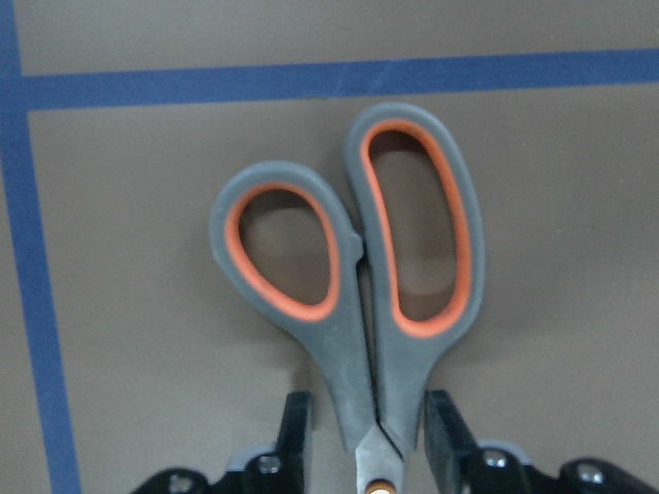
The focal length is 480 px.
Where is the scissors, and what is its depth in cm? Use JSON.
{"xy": [378, 429], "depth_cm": 14.9}
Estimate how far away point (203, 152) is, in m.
0.145
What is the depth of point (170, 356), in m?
0.155
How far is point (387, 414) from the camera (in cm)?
14.7
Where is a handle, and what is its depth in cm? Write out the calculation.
Position in the image: (410, 345)
Edge pixels: (372, 280), (483, 265)
Apparent size = sqrt((483 - 372)^2 + (280 - 265)^2) = 112 px
Actual size ≈ 3.5 cm
Depth = focal length * actual size / apparent size = 480 * 3.5 / 112 = 15.0 cm
